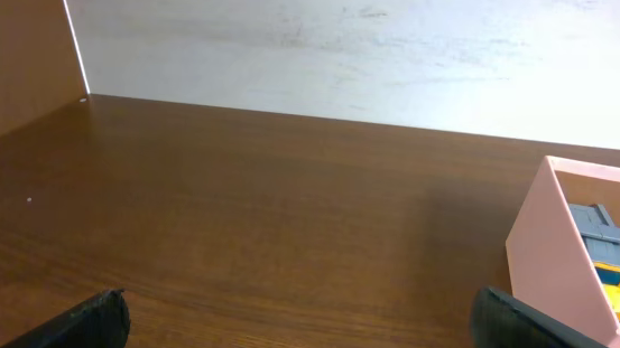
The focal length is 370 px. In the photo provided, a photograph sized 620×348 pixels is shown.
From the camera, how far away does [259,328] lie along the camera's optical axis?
10.95 inches

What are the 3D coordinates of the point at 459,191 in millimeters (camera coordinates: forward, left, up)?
(451, -183, -22)

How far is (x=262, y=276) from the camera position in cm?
32.3

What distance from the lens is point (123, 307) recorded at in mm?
93

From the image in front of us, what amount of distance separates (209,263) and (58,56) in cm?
52.4

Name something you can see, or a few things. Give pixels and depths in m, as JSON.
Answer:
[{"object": "pale wall", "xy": [389, 44], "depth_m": 0.553}]

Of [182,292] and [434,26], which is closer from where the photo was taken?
[182,292]

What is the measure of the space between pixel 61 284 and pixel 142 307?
8.1cm

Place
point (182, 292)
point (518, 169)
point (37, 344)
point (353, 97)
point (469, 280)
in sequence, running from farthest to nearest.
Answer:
1. point (353, 97)
2. point (518, 169)
3. point (469, 280)
4. point (182, 292)
5. point (37, 344)

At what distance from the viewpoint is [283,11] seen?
55.6 cm

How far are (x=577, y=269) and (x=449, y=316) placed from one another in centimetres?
10.4

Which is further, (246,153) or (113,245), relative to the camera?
(246,153)

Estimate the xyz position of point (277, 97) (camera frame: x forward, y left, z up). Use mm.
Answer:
(630, 56, 131)

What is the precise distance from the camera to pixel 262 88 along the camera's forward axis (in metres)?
0.626

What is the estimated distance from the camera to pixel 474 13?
51.2cm

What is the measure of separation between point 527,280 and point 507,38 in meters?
0.372

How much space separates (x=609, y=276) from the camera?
0.266 meters

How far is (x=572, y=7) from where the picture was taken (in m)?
0.487
